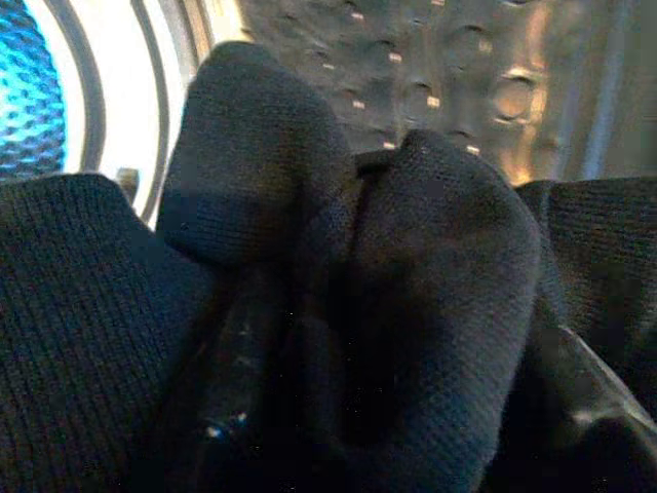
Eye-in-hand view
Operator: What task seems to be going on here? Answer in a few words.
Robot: Handling laundry in a washer or dryer
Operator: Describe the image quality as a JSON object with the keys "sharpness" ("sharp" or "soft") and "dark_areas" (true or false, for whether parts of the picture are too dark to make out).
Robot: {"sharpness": "soft", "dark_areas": true}
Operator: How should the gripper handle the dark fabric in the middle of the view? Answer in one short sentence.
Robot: Pinch a fold of the fabric firmly and pull it slowly so it doesn't slip or snag.
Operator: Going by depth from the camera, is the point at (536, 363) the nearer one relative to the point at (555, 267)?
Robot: yes
